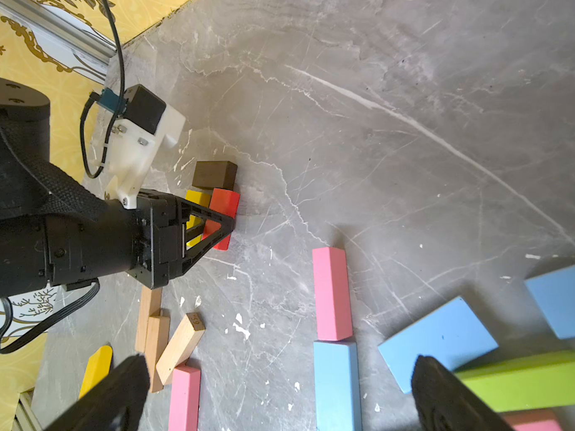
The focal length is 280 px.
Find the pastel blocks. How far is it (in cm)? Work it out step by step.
Pixel: (437, 340)
Edge pixels: (391, 371), (480, 320)
Size in pixels = √((480 − 391)² + (371 − 320)²) = 103 px
Real size ≈ 5.9 cm
Distance from the camera = focal length × real size ÷ size in pixels = 280 × 5.9 ÷ 103 = 16.0 cm
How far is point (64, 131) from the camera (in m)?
0.62
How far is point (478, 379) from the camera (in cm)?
14.4
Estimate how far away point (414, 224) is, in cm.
20.2
